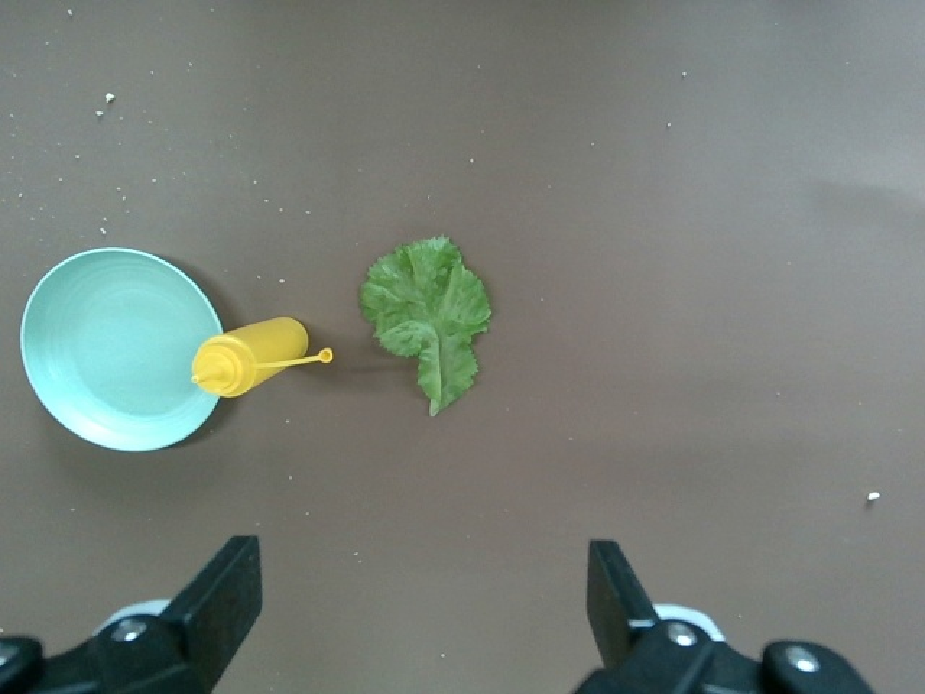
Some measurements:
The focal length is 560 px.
Operator: how much left or right till im lined up with the yellow squeeze bottle
Robot: Best guess: 15.4 centimetres left.
Operator: how much left or right till im lined up with the leaf at x=425, y=304
Robot: Best guess: 2.5 centimetres left.
Operator: How far must the jaws travel forward to reach the level of the leaf at x=425, y=304?
Robot: 38.4 centimetres from the fingertips.
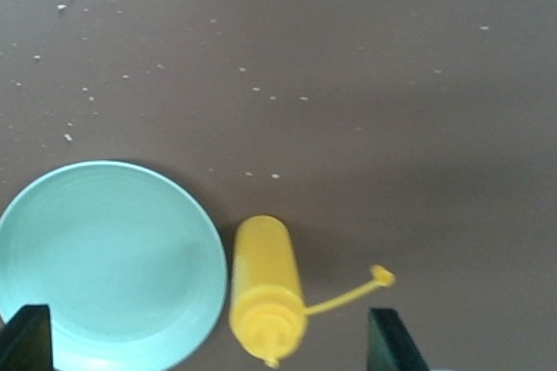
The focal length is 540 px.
Operator: how much left or right till im lined up with the mint-green plate at x=100, y=240
Robot: Best guess: 11.8 centimetres left.
Operator: how much left or right till im lined up with the yellow squeeze bottle
Robot: Best guess: 2.2 centimetres right.
Operator: How far must the jaws travel forward to reach the level of the mint-green plate at x=100, y=240?
Robot: 29.9 centimetres from the fingertips.
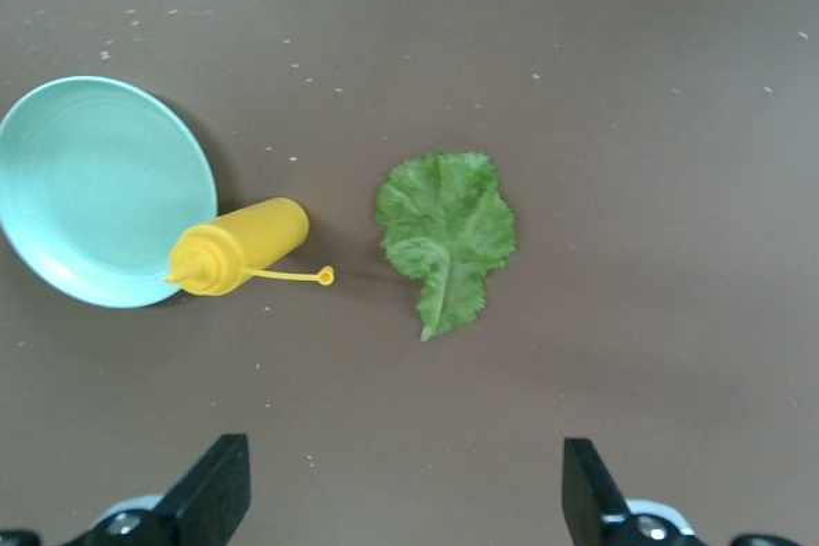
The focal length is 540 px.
Operator: how much left or right till im lined up with the leaf
Robot: Best guess: 1.2 centimetres right.
Operator: how much left or right till im lined up with the plate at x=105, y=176
Robot: Best guess: 28.8 centimetres left.
Operator: How far must the jaws travel forward to reach the level of the yellow squeeze bottle?
Robot: 17.4 centimetres from the fingertips.
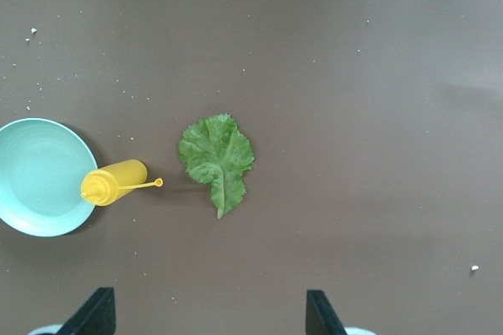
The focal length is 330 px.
Operator: how much left or right till im lined up with the yellow squeeze bottle
Robot: Best guess: 14.6 centimetres left.
Operator: How far must the jaws travel forward to reach the level of the yellow squeeze bottle?
Robot: 25.1 centimetres from the fingertips.
